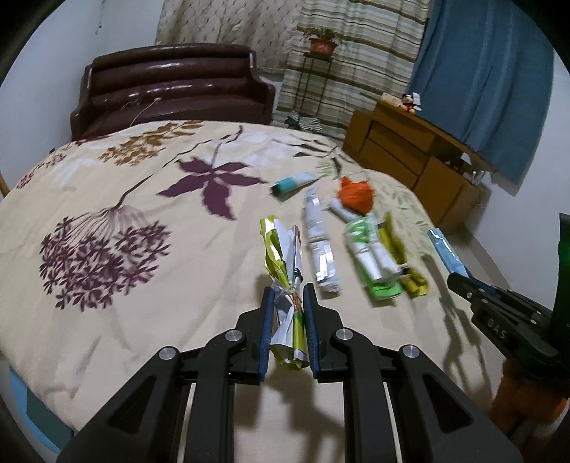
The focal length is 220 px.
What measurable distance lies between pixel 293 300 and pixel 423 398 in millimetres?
79

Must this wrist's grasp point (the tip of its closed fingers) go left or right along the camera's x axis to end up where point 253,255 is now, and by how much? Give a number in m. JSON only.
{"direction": "left", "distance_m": 0.029}

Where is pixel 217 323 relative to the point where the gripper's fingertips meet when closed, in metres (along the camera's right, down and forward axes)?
(-0.047, 0.021, 0.002)

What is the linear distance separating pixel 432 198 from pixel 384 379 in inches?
61.53

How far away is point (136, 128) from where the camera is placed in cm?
39.1

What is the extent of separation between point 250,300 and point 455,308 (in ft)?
0.70

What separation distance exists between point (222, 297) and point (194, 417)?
4.36 inches

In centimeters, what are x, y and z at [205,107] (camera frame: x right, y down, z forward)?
(-68.3, -109.5, 148.2)

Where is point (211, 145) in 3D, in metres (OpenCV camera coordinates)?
(-0.123, -0.150, 0.311)

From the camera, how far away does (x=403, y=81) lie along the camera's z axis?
163.9cm

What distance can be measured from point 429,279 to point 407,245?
1.99 inches

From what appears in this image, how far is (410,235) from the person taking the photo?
0.813 ft

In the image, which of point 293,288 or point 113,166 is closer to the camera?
point 293,288

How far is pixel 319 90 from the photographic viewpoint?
1.94m

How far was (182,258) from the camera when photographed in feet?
0.53

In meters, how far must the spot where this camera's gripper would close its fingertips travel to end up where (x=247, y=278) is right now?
0.05

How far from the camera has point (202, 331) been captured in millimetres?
126

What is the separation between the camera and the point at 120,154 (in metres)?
0.26

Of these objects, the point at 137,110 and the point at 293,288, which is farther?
the point at 137,110

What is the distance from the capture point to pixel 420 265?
0.701 feet

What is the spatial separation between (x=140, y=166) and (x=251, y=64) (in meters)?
2.42

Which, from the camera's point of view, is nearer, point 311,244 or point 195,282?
point 195,282

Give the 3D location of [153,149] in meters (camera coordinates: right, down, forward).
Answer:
(-0.215, -0.144, 0.281)

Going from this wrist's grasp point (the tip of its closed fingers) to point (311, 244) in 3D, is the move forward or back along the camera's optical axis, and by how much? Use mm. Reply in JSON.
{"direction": "forward", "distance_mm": 66}

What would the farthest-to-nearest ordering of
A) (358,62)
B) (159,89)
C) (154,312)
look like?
(358,62) → (159,89) → (154,312)

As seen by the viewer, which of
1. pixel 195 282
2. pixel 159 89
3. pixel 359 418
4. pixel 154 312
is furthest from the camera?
pixel 159 89

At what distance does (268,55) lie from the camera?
1.85 m
